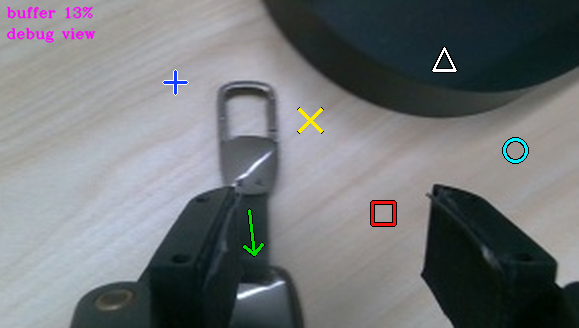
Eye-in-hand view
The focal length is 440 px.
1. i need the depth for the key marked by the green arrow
approx. 134 millimetres
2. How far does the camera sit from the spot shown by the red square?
approx. 163 millimetres
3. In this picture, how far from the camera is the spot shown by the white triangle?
approx. 182 millimetres
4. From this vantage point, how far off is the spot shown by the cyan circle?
approx. 178 millimetres
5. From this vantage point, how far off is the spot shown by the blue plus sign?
approx. 162 millimetres
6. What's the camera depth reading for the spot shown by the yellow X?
approx. 167 millimetres
